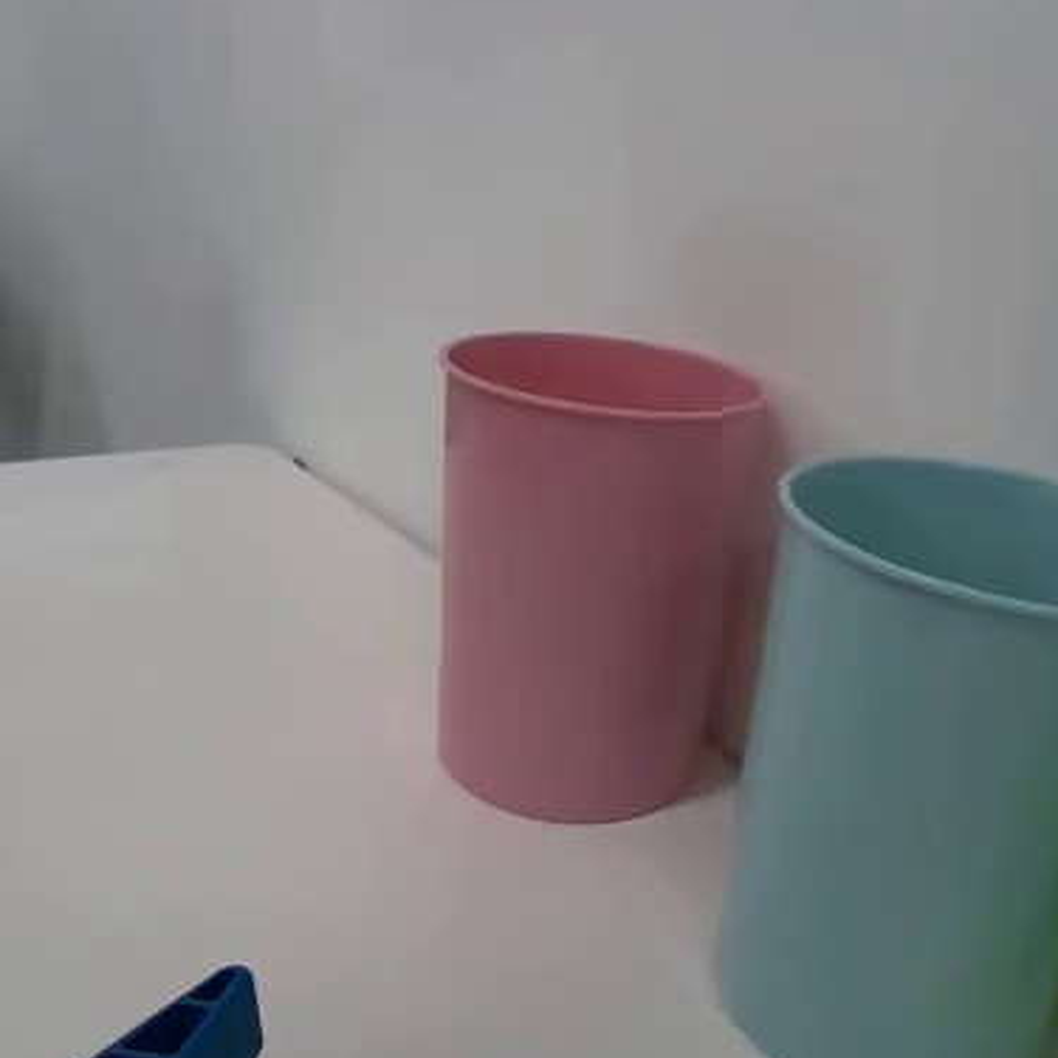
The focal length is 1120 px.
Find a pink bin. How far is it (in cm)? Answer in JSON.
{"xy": [591, 579], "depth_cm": 52.1}
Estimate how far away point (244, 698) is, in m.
0.65
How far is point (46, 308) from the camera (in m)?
1.50
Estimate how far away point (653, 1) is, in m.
0.59
